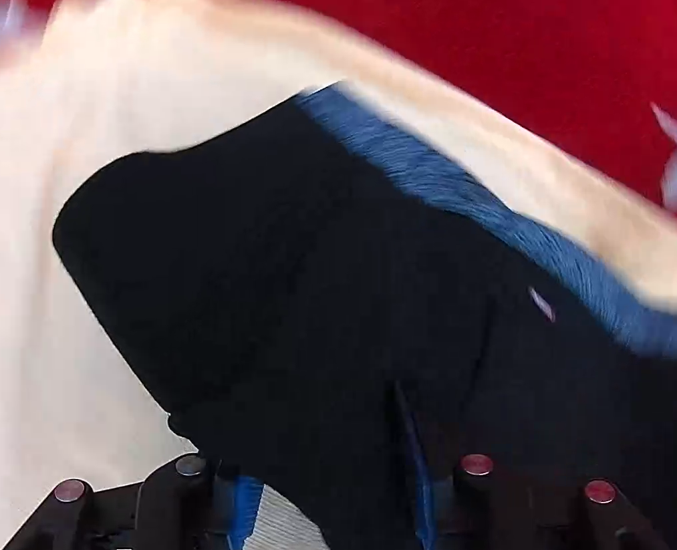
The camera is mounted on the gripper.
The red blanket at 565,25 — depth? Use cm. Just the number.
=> 17.7
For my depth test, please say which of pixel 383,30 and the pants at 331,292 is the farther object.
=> pixel 383,30
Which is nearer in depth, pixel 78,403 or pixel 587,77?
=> pixel 78,403
